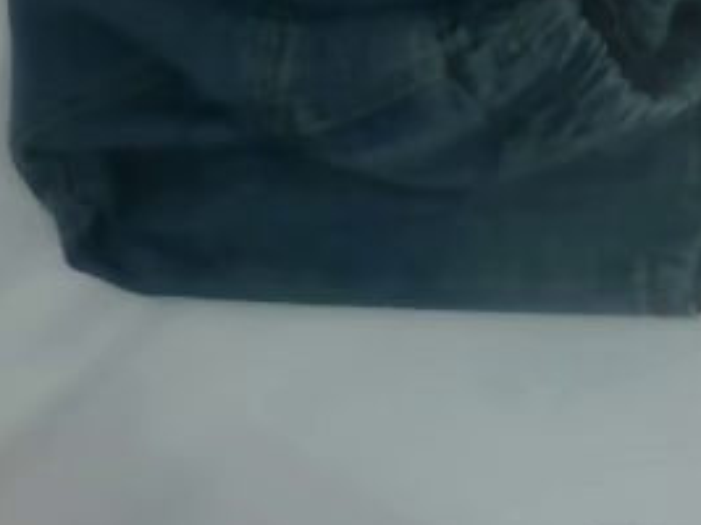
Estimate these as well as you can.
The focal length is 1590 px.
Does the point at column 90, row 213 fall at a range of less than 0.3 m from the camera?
nope
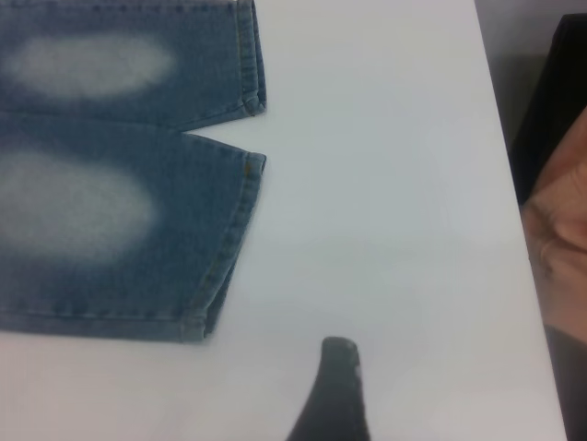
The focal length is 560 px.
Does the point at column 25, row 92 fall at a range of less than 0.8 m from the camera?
yep
